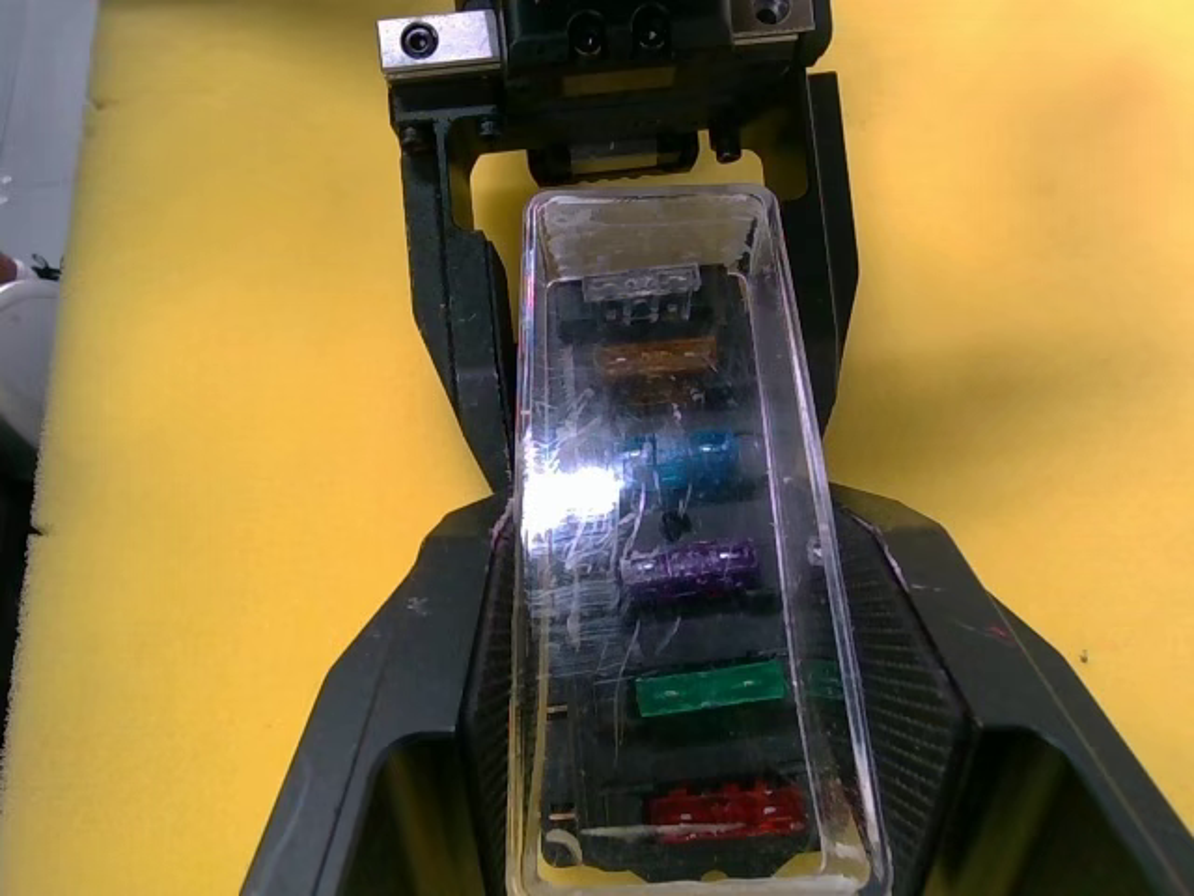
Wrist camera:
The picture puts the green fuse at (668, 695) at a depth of 8cm.
